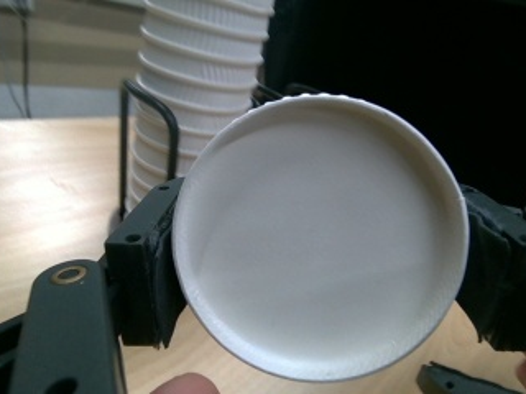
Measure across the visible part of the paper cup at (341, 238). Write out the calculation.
Physical size ≈ 6.8 cm
Edges: (173, 238), (467, 238)
Size in pixels = 467 - 173 = 294 px
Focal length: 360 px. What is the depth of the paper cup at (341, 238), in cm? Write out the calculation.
Distance = focal length · physical size / size in pixels = 360 · 6.8 / 294 = 8.3 cm
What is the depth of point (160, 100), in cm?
21.8
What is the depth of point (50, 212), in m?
0.29
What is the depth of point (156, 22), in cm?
20.5
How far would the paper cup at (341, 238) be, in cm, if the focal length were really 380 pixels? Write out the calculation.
Distance = focal length · physical size / size in pixels = 380 · 6.8 / 294 = 8.8 cm
